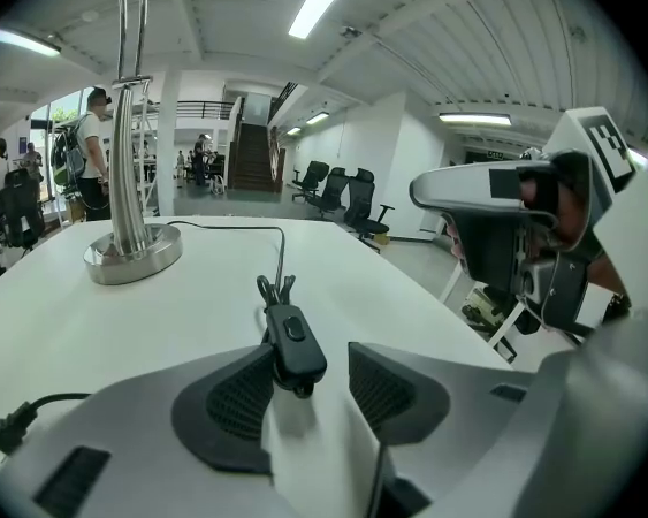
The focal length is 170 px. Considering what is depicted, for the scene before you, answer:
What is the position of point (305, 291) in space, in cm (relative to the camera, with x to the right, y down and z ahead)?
(-2.3, 4.1, 21.1)

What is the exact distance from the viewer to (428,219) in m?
3.842

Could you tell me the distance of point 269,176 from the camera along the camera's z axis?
476.9cm

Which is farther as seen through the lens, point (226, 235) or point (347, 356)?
point (226, 235)

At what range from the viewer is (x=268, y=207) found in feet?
10.571

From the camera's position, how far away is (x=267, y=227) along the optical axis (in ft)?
1.198

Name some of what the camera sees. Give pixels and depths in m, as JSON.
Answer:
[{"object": "black inline switch", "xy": [296, 348], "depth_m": 0.094}]

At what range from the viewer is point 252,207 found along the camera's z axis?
306.6 cm

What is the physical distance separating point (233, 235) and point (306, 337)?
28.4 centimetres

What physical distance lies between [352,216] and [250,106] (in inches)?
250.70

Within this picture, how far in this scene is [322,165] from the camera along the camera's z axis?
3.920 metres

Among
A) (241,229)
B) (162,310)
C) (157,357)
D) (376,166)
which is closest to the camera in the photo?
(157,357)

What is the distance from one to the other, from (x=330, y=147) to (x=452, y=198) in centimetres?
498.0

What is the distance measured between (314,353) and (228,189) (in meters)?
4.888

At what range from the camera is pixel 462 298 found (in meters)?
2.029

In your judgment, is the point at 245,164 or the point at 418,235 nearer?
the point at 418,235

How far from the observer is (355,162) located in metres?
3.478

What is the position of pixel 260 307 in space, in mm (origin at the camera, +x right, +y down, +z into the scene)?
(-65, 51, 168)
